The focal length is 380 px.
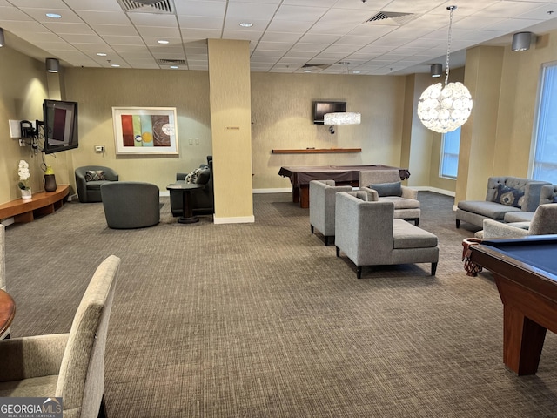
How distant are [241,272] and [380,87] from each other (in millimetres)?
8093

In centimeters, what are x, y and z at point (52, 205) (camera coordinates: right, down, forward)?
(-459, -6, 775)

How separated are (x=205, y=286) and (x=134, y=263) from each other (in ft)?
4.13

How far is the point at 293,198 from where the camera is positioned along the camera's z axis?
873cm

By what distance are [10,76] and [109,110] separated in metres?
2.43

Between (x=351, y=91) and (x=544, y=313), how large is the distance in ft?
29.9

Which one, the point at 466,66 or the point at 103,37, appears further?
the point at 466,66

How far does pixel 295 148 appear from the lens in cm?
1035

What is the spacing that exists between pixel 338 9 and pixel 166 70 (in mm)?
5929

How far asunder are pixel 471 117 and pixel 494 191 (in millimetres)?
1883

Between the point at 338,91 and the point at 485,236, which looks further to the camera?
the point at 338,91

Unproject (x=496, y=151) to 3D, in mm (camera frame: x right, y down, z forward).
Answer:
(4280, -1136, 7488)

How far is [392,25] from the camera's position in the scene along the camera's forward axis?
5414 mm

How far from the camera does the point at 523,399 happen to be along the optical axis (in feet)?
7.33

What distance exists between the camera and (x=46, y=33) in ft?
19.1

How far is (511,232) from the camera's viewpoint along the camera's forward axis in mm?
3961

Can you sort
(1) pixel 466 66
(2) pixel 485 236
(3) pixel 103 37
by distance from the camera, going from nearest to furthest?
(2) pixel 485 236 < (3) pixel 103 37 < (1) pixel 466 66

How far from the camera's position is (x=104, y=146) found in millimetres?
9500

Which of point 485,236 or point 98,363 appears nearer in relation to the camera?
point 98,363

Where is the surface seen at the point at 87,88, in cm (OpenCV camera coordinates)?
(-464, -293, 926)

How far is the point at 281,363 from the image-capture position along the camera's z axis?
261 centimetres

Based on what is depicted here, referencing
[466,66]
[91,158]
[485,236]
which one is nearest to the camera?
[485,236]

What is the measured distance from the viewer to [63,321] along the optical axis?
126 inches
